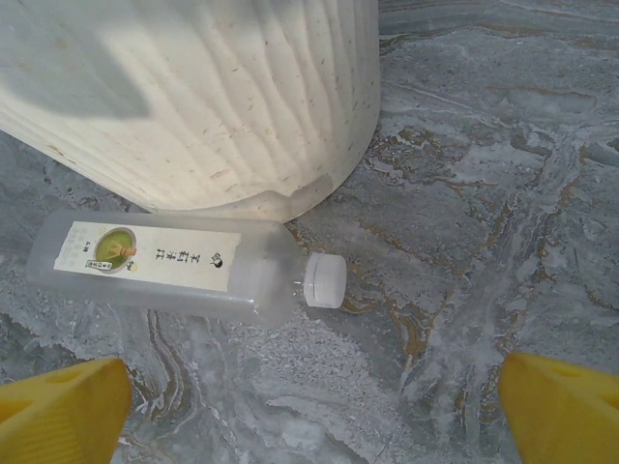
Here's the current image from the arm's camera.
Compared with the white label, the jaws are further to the right in the image.
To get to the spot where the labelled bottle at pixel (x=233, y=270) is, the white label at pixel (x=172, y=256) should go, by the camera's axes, 3.7 cm to the right, 0.6 cm down and 1.3 cm back.
